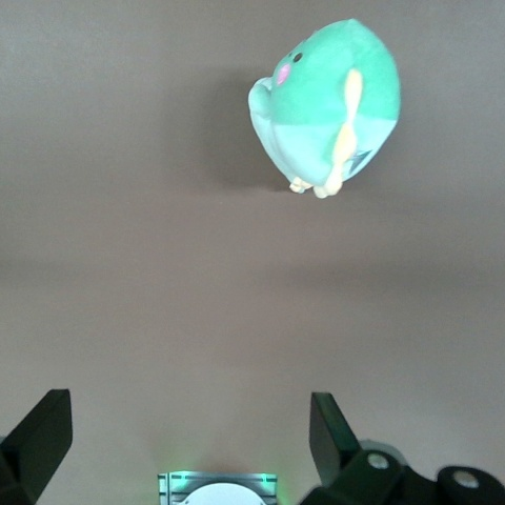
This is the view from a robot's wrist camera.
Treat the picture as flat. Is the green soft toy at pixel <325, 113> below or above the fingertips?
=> above
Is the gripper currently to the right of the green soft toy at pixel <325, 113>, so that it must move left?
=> no
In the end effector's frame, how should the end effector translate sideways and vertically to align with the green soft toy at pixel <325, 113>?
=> right 0.090 metres; up 0.148 metres
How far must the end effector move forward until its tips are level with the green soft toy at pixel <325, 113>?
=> 0.157 metres
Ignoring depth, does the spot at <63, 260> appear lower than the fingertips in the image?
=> no
